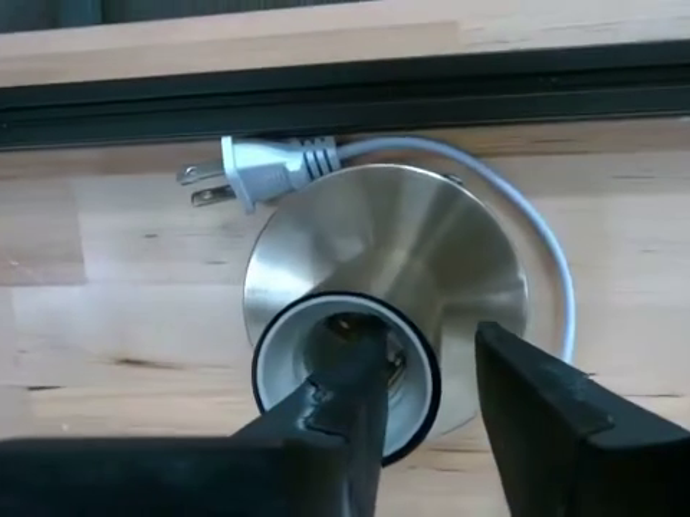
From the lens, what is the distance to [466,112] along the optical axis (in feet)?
0.503

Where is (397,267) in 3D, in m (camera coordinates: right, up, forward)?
(0.016, -0.003, 0.141)

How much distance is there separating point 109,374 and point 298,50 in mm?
152

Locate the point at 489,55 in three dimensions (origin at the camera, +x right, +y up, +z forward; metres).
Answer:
(0.047, 0.066, 0.148)

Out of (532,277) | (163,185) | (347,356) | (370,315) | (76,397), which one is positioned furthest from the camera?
(76,397)

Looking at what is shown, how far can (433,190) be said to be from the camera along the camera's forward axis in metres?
0.153

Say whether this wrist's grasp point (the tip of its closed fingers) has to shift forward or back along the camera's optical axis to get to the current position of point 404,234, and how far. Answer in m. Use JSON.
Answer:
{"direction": "forward", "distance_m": 0.047}

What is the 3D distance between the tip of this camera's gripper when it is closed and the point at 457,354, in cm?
5.9

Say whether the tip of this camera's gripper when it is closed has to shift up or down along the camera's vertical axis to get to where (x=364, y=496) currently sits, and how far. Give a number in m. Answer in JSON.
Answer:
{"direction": "down", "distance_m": 0.018}

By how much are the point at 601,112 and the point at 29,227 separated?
22.3cm

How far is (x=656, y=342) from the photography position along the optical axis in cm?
15.9

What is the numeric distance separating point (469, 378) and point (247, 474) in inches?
5.41

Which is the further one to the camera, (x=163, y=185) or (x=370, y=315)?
(x=163, y=185)

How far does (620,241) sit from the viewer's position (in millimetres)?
157

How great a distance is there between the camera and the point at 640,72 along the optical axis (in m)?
0.140

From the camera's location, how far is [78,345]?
0.677ft

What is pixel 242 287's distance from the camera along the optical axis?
187 millimetres

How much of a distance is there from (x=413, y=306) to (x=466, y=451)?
100 millimetres

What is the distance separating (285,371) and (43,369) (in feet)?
0.515

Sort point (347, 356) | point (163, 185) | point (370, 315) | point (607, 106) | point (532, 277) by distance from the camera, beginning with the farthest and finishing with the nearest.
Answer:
point (163, 185) > point (532, 277) > point (607, 106) > point (370, 315) > point (347, 356)

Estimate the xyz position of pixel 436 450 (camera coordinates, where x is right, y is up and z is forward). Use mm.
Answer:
(36, -76, 180)

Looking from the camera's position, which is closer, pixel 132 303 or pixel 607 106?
pixel 607 106

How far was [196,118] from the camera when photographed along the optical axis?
168 mm

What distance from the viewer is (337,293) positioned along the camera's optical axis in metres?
0.098

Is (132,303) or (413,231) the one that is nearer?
(413,231)

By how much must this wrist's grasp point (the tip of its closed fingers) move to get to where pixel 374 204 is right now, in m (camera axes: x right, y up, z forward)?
(-0.011, 0.037, 0.048)

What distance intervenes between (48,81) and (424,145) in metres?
0.146
